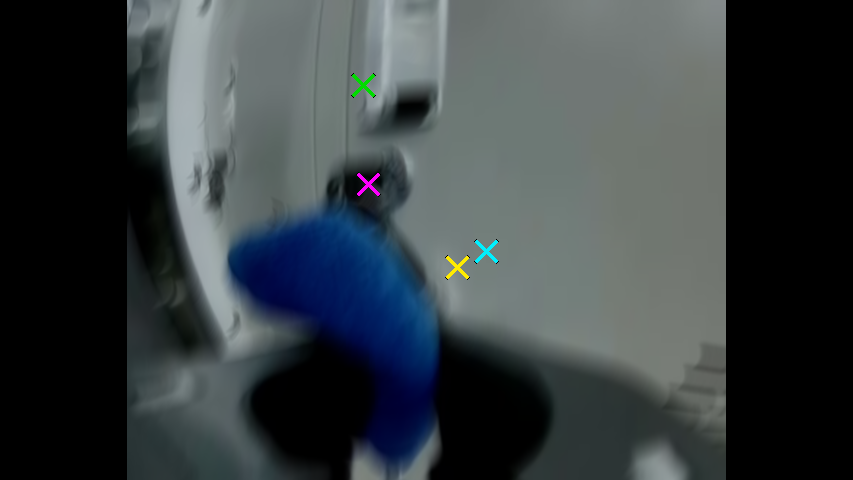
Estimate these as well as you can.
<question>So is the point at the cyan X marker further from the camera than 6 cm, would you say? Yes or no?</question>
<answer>Yes</answer>
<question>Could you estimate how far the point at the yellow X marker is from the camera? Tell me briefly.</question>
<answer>That's 9.7 cm.</answer>
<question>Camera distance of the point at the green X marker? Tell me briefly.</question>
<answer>Its depth is about 9.0 cm.</answer>
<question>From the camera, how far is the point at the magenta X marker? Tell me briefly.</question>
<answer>Roughly 8.0 cm from the viewpoint.</answer>
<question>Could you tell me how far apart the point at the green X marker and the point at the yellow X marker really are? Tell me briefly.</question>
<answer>approx 9.9 cm</answer>
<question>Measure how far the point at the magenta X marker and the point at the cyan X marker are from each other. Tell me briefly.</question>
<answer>Somewhere around 5.4 cm.</answer>
